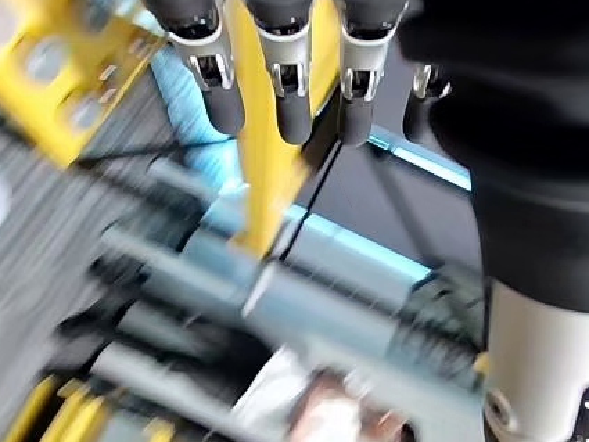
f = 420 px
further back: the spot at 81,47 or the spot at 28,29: The spot at 81,47.
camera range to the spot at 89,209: 1.55 m.
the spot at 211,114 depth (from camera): 0.19 m.
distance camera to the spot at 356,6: 0.09 m.
